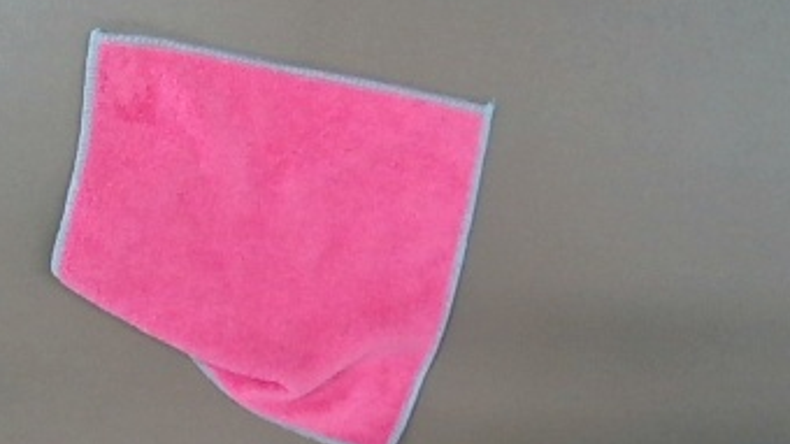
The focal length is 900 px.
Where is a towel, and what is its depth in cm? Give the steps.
Position in the image: (270, 215)
Edge pixels: (67, 211), (454, 286)
Size in pixels = √((454 − 67)² + (286 − 211)²) = 394 px
Physical size ≈ 24.1 cm
Depth = focal length × physical size ÷ size in pixels = 900 × 24.1 ÷ 394 = 55.1 cm
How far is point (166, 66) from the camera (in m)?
0.533
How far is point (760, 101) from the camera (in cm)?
52.8
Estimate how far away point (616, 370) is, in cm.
55.9
